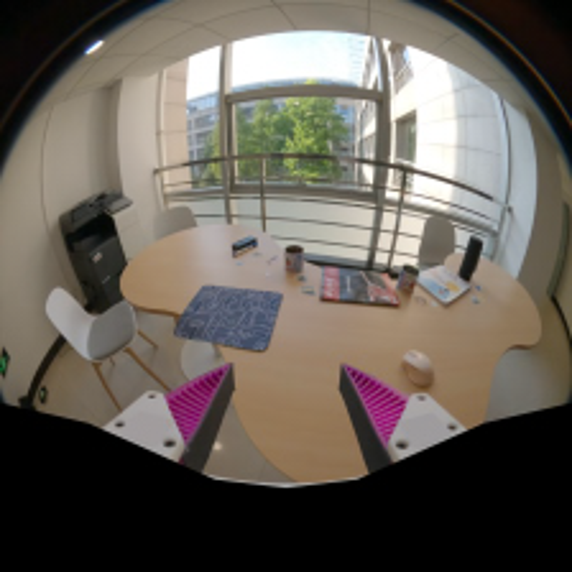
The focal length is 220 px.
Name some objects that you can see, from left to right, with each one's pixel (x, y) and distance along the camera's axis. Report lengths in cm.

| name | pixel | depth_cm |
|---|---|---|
| white chair | [177, 218] | 159.6 |
| dark blue patterned placemat | [236, 317] | 65.0 |
| mug | [294, 256] | 82.5 |
| magazine | [338, 284] | 78.0 |
| mug | [407, 277] | 71.2 |
| beige computer mouse | [417, 366] | 44.8 |
| white chair | [437, 238] | 142.2 |
| magazine | [440, 282] | 77.7 |
| black cylindrical object | [471, 259] | 75.8 |

